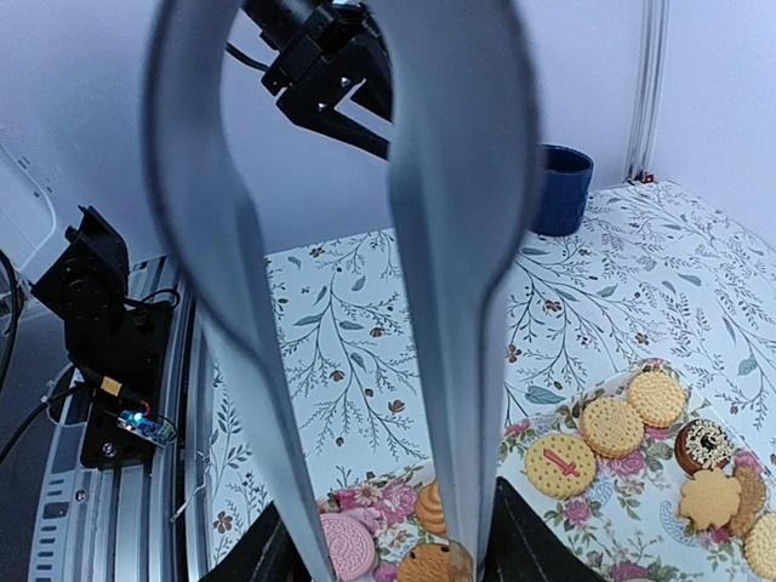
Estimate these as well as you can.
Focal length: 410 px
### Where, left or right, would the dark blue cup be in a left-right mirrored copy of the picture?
left

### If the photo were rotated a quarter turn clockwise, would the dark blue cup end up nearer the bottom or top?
bottom

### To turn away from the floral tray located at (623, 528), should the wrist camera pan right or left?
left

